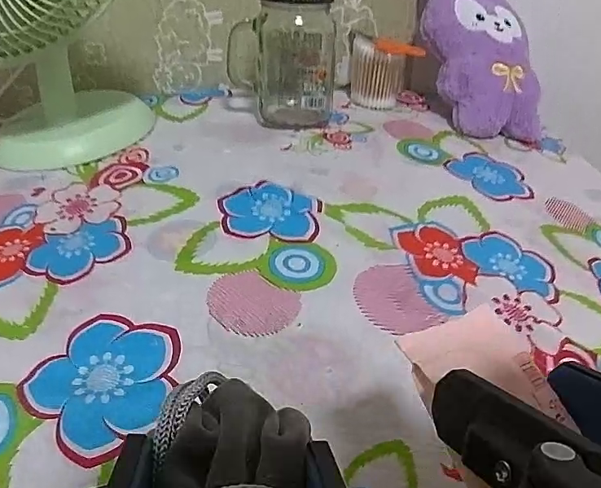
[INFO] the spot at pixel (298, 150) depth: 17.7 in
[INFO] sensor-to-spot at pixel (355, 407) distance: 8.9 in
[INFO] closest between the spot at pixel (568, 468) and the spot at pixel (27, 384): The spot at pixel (568, 468)
